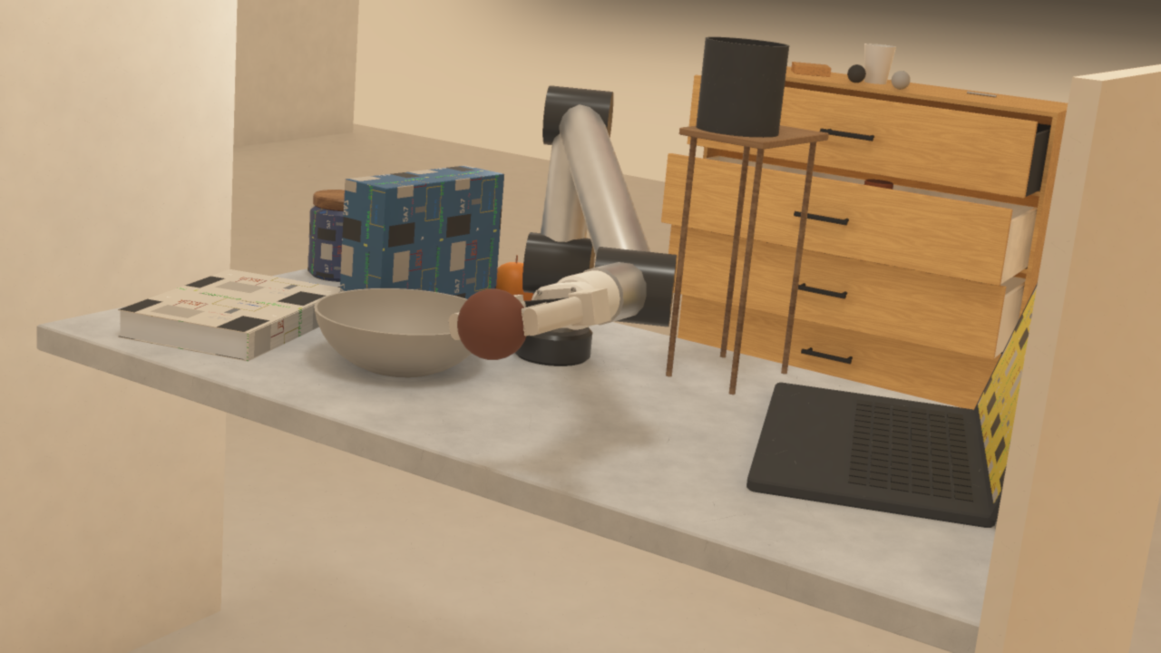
The span of the mug at pixel (742, 87) from edge to edge is 0.09 m.
The actual distance between the ball at pixel (492, 324) and the laptop at pixel (894, 446) is close to 0.50 m.
Edge to edge, the ball at pixel (492, 324) spans 0.05 m.
The nearer to the camera, of the laptop at pixel (894, 446) and the ball at pixel (492, 324), is the ball.
